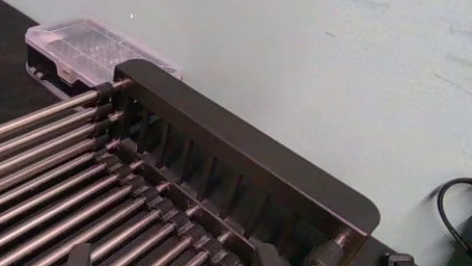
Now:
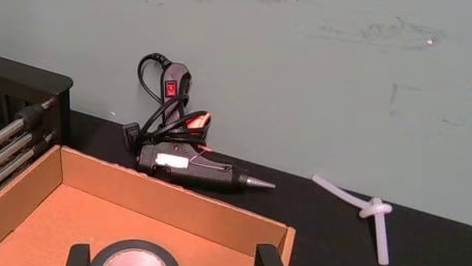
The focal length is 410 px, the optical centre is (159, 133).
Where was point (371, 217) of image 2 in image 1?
out of view
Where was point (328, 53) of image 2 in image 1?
out of view
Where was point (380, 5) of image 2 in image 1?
out of view
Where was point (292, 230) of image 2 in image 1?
out of view
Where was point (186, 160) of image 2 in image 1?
out of view
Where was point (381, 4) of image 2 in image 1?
out of view
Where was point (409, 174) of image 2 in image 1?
out of view
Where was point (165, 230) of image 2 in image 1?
out of view
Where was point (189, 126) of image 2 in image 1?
out of view
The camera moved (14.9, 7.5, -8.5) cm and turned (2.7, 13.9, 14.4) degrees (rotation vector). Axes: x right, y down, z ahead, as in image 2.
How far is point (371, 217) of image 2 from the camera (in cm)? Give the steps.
Same point in image 1: out of view, so can't triangulate
Depth by eye ≈ 35.3 cm
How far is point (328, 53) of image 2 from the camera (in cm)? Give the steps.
Same point in image 1: out of view, so can't triangulate
Depth by eye ≈ 32.9 cm
